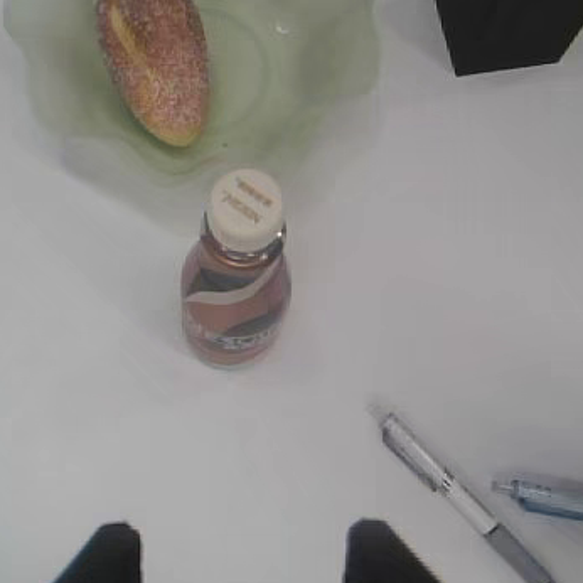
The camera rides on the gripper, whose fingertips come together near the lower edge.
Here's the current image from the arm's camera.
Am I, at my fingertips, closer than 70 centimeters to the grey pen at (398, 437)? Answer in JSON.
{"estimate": true}
